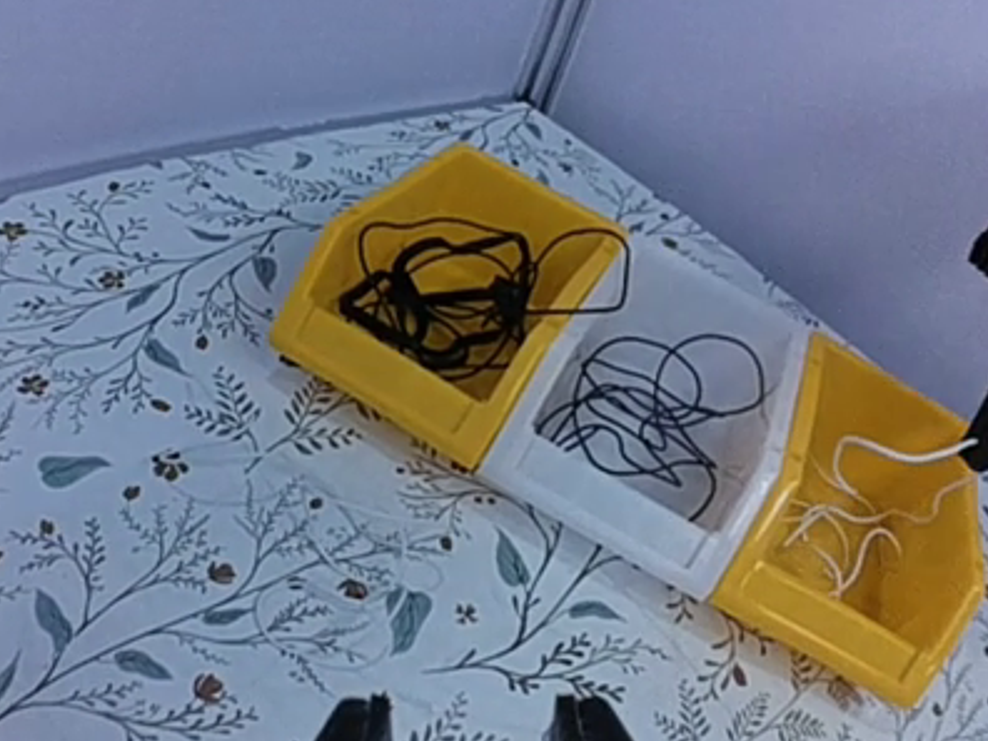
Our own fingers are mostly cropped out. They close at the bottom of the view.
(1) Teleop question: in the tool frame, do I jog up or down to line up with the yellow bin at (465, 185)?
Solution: down
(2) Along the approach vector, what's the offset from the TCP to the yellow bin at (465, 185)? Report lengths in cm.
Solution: 42.1
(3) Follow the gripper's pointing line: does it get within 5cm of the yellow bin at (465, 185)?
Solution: No
